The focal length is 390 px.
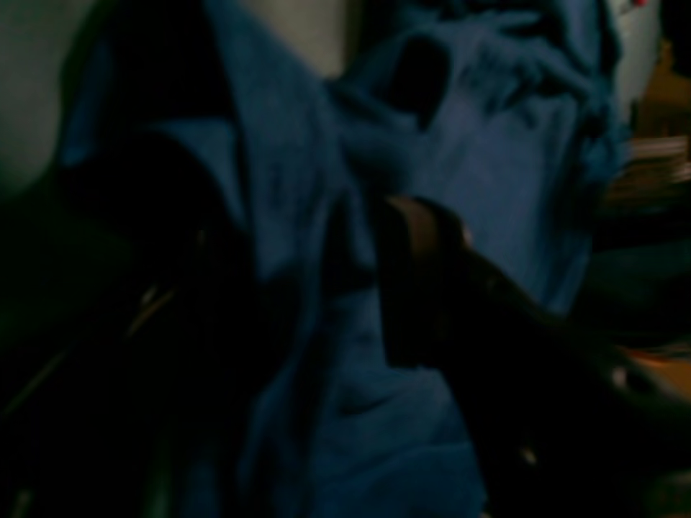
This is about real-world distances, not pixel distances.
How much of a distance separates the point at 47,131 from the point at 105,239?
27 millimetres

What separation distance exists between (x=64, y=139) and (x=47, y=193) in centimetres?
1.3

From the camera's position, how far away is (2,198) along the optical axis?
0.080 metres

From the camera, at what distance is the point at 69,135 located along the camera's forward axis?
8.8cm

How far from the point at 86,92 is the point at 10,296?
5.0 centimetres

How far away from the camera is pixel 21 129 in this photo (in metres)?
0.081

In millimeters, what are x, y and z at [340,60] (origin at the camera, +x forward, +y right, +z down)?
(147, -2, -74)

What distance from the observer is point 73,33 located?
0.087 meters

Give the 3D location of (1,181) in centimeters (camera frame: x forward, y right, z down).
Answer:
(7.9, -7.4, -1.7)

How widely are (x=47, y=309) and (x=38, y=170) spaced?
3.2 cm

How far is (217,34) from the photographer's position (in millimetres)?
105

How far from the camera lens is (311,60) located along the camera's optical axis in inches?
5.49

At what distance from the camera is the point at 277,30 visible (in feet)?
0.422

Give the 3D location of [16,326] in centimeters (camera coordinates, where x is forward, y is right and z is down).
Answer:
(8.3, -7.4, 1.5)

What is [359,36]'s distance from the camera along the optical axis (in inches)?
6.09

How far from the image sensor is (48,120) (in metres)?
0.084
